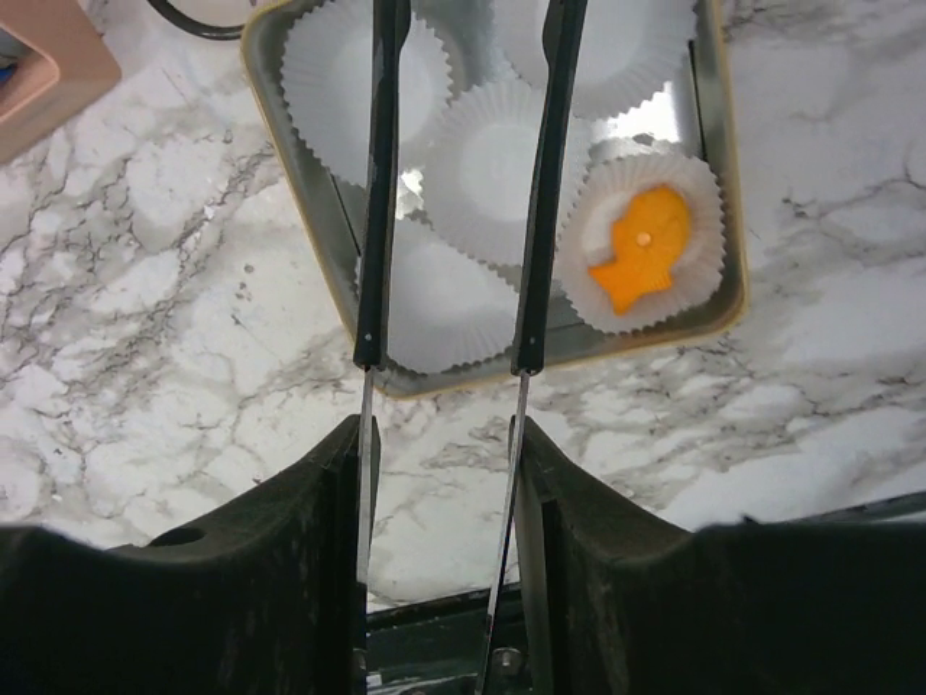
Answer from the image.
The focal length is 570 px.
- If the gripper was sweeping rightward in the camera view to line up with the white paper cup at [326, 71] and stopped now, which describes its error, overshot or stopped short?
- Overshot
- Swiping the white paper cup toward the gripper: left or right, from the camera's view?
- Right
